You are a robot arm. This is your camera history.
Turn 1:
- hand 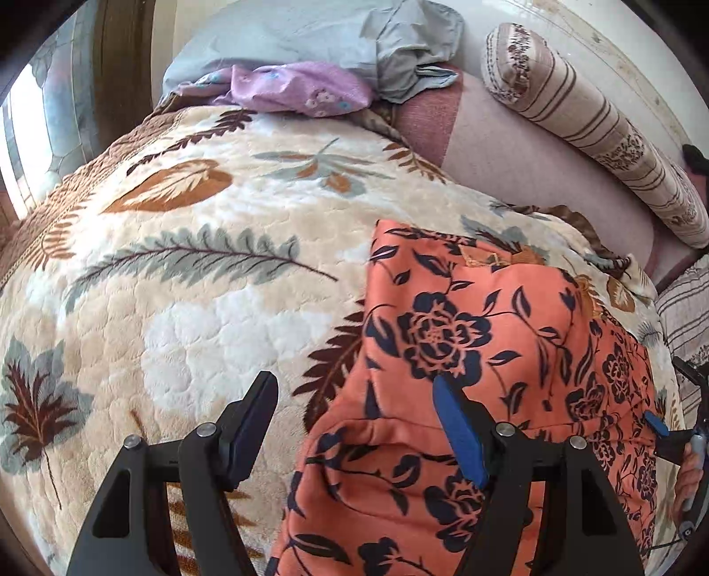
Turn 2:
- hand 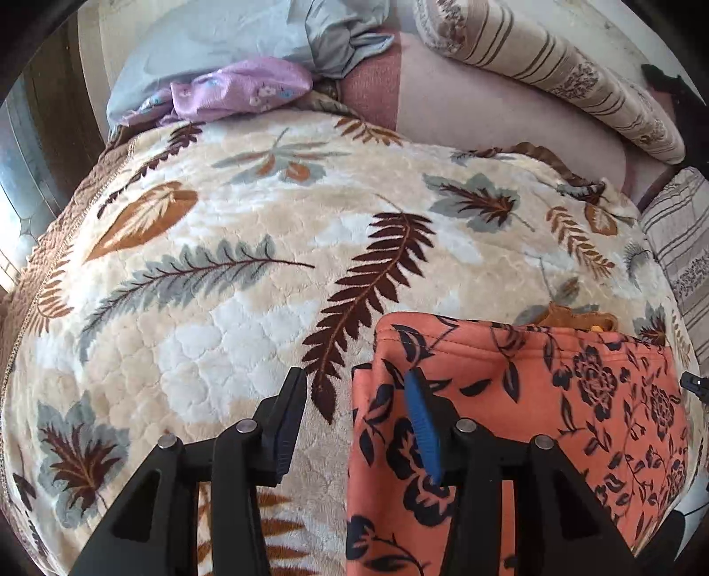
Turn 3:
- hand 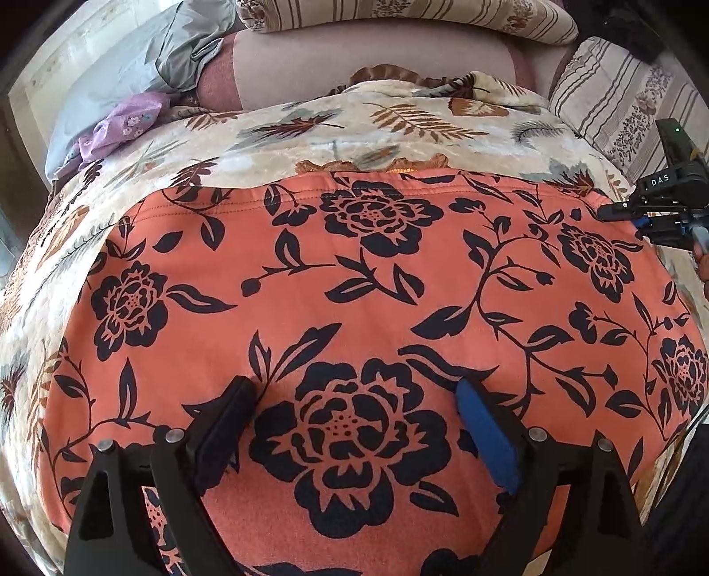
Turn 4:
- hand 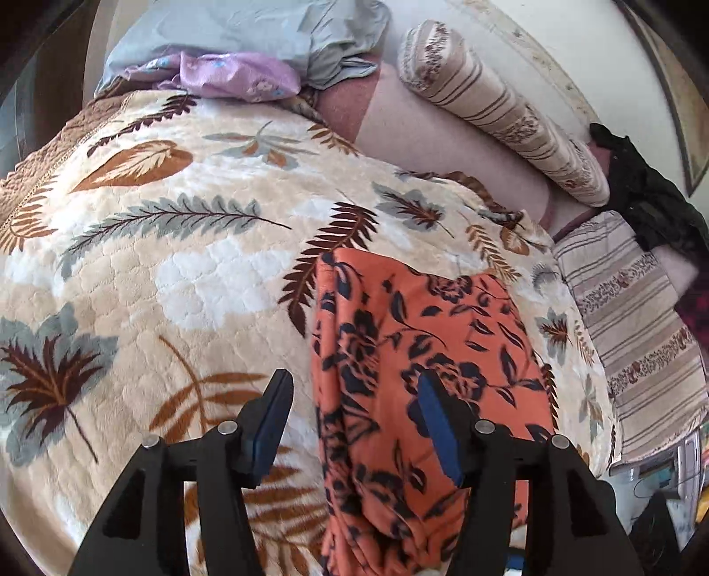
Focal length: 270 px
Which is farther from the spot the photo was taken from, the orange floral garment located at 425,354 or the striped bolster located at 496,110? the striped bolster
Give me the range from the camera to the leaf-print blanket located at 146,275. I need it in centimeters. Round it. roughly 18 centimeters
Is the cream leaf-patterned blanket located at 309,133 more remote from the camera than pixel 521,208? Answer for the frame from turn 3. yes
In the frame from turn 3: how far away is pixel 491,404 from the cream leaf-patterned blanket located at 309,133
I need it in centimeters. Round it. roughly 34 centimeters
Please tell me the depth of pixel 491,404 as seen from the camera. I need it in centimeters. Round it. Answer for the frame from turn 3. roughly 8 centimeters
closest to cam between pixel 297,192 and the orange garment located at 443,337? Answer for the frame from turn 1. the orange garment located at 443,337
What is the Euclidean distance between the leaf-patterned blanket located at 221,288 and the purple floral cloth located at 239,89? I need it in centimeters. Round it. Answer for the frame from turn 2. roughly 31 centimeters
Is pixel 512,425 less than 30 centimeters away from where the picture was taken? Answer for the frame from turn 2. yes
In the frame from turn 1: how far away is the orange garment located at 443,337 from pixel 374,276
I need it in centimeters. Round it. roughly 7 centimeters
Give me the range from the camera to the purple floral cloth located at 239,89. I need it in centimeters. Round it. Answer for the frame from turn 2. roughly 27 centimeters
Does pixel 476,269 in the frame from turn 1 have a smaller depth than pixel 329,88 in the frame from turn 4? yes
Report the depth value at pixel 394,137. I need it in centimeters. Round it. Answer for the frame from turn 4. roughly 49 centimeters
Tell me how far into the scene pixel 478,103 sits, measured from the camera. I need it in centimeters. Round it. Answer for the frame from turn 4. roughly 39 centimeters
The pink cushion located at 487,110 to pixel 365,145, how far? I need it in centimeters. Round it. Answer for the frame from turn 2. roughly 25 centimeters
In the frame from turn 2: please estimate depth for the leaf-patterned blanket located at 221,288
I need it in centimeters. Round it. roughly 20 centimeters
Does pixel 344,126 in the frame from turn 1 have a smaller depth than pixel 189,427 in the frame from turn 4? no
